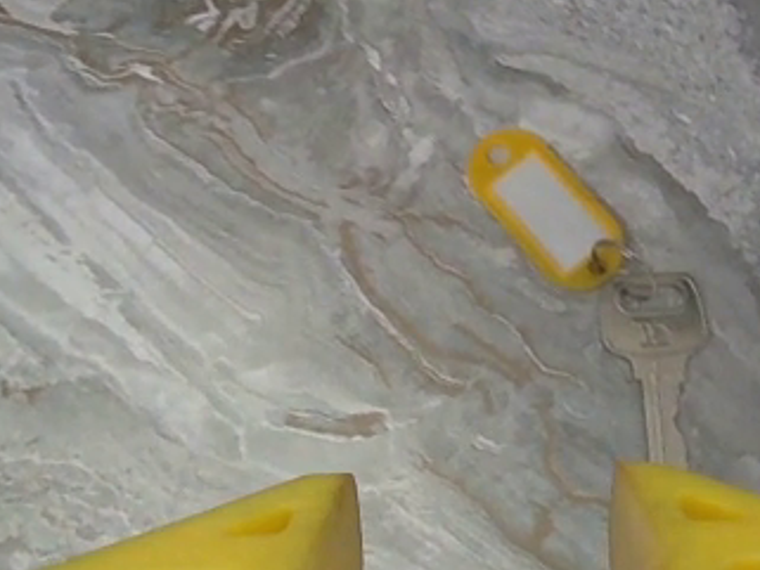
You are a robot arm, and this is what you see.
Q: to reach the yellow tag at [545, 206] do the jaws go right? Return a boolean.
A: true
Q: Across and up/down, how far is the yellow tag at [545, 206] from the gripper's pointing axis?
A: 0.02 m to the right / 0.04 m down
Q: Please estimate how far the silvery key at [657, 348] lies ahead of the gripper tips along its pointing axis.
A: approximately 0.11 m
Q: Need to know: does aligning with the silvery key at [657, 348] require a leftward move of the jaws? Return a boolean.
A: false
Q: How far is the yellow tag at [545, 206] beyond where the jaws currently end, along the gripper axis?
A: approximately 0.13 m
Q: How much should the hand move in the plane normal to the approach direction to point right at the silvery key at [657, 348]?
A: 0.04 m to the right / 0.06 m down
